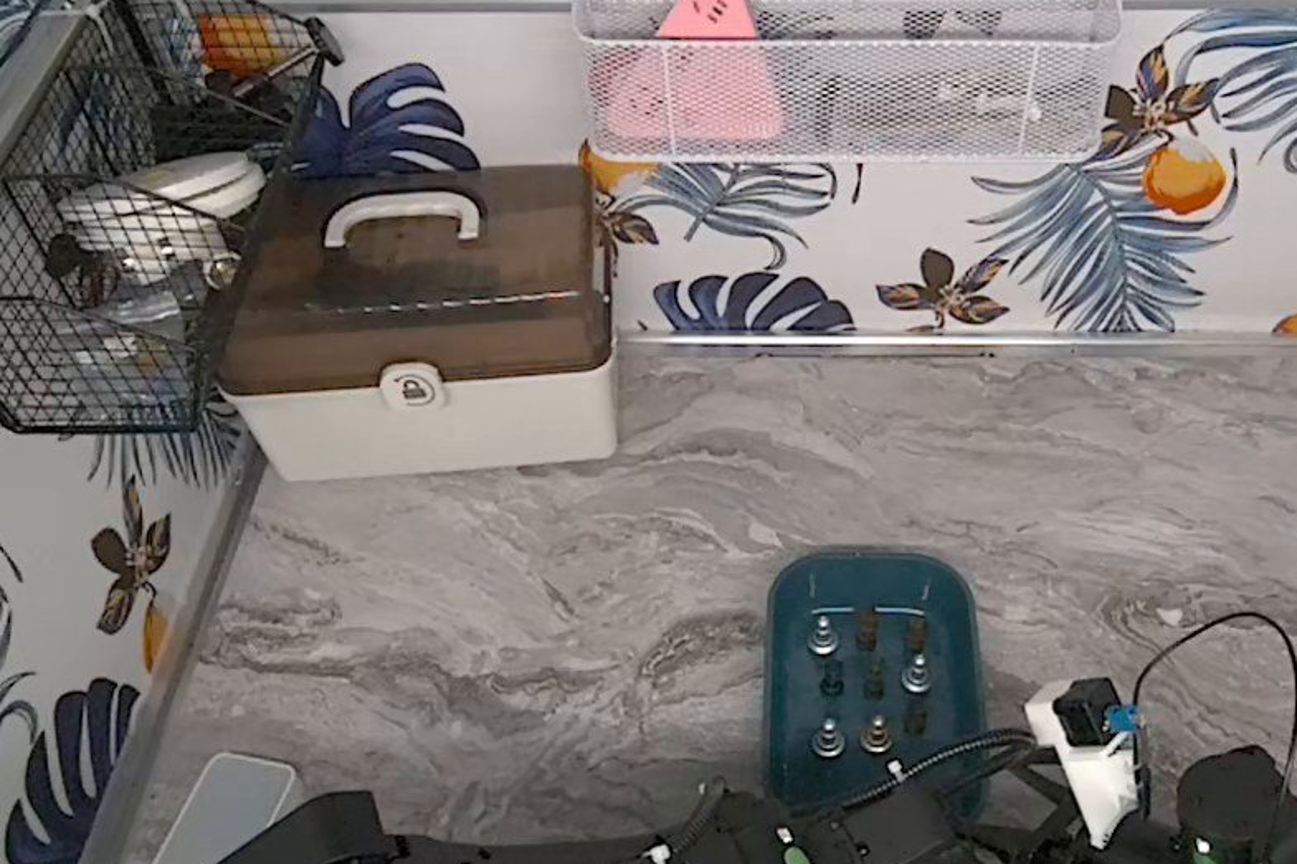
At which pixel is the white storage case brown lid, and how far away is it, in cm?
(408, 319), 104.1 cm
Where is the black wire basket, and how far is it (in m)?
(71, 243), 0.860 m
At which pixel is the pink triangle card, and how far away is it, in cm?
(707, 53), 94.2 cm
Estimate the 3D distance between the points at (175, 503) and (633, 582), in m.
0.416
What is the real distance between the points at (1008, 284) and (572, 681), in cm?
57.5
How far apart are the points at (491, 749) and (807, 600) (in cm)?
27.3
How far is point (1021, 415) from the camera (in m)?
1.190
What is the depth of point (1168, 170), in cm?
111.5
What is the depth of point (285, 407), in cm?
102.7
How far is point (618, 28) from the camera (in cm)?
96.1
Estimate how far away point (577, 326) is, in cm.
102.6
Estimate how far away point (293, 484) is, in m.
1.127
